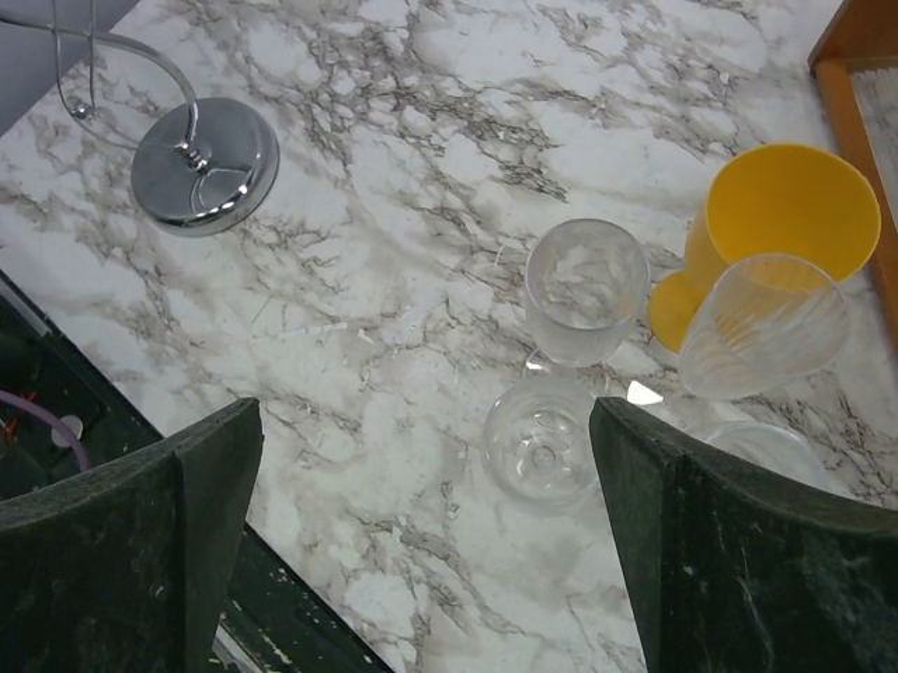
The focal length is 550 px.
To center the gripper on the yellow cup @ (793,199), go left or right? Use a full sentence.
In this image, the yellow cup @ (793,199) sits on the gripper's right.

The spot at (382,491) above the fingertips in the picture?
No.

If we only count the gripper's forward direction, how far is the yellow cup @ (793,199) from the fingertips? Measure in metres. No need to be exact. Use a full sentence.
The forward distance from the fingertips along the gripper's axis to the yellow cup @ (793,199) is 0.17 m.

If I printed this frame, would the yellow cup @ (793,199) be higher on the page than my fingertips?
Yes.

